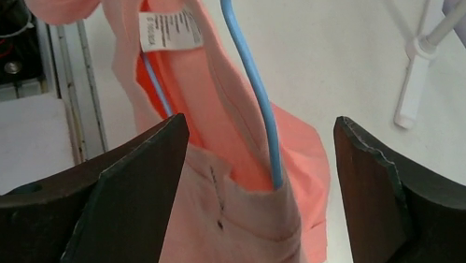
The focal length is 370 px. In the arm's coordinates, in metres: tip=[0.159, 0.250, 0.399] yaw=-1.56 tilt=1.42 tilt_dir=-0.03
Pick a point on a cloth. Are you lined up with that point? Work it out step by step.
Cloth: at (220, 188)
Spot straight below the gripper: (254, 132)
Error right in the picture ≈ -0.008 m
Error up in the picture ≈ -0.017 m
Picture right, in the arm's axes = (cos(yaw), sin(yaw)) = (cos(-1.56), sin(-1.56)) = (0.011, -1.000)
Picture up, in the arm's axes = (-sin(yaw), cos(yaw)) = (1.000, 0.011)
Move = error right × picture right + error up × picture up = -0.008 × (0.011, -1.000) + (-0.017) × (1.000, 0.011) = (-0.017, 0.008) m
Target = tip + move = (0.159, 0.250) + (-0.017, 0.008) = (0.142, 0.258) m
Distance to move = √((-0.017)² + 0.008²) = 0.019 m
Lined up (within 0.02 m)? 0.019 < 0.02, so yes
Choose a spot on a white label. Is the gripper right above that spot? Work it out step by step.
White label: at (164, 32)
Spot straight below the gripper: (254, 132)
Error right in the picture ≈ -0.047 m
Error up in the picture ≈ 0.063 m
Picture right, in the arm's axes = (cos(yaw), sin(yaw)) = (cos(-1.56), sin(-1.56)) = (0.011, -1.000)
Picture up, in the arm's axes = (-sin(yaw), cos(yaw)) = (1.000, 0.011)
Move = error right × picture right + error up × picture up = -0.047 × (0.011, -1.000) + 0.063 × (1.000, 0.011) = (0.062, 0.048) m
Target = tip + move = (0.159, 0.250) + (0.062, 0.048) = (0.221, 0.298) m
Distance to move = √(0.062² + 0.048²) = 0.078 m
Lined up (within 0.02 m)? 0.078 ≥ 0.02, so no
